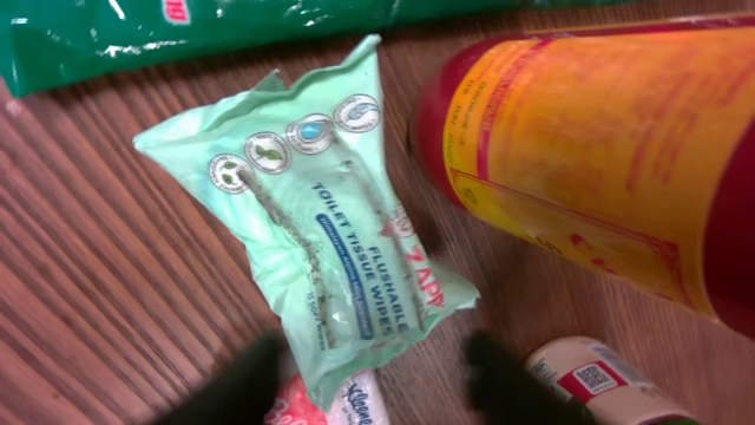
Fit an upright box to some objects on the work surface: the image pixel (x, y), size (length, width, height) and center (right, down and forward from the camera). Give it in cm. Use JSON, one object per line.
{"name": "light green wipes packet", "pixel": [297, 174], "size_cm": [11.1, 7.9, 4.2], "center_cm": [-1.8, 0.5, 14.3]}

